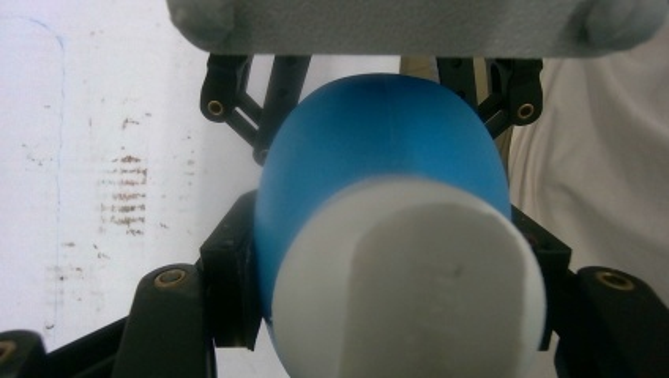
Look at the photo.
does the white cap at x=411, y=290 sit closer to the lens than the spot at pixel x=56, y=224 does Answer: Yes.
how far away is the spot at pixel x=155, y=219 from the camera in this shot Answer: 31.0 cm.
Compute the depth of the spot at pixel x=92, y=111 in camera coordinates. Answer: 30.5 cm.
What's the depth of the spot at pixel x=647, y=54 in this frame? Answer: 34.4 cm.
